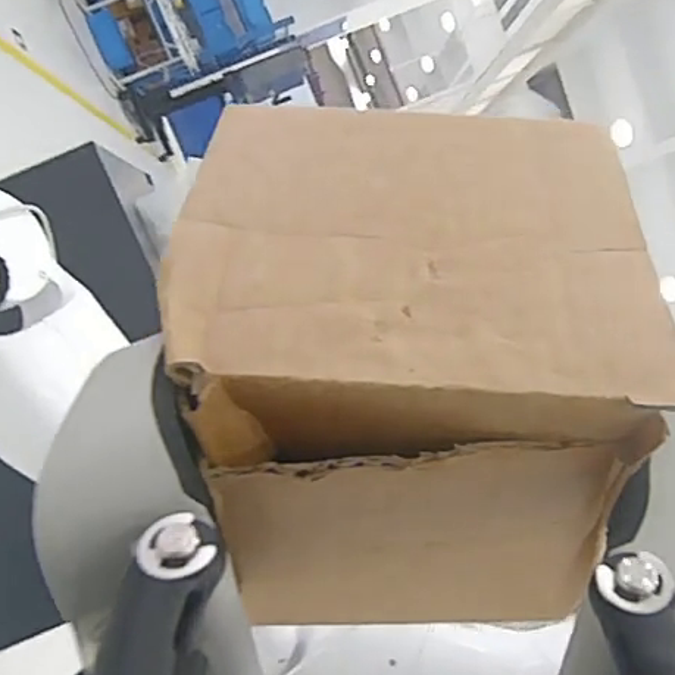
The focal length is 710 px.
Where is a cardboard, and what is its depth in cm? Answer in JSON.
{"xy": [421, 341], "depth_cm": 10.3}
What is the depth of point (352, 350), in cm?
10.1
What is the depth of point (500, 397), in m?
0.099
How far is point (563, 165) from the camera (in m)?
0.133
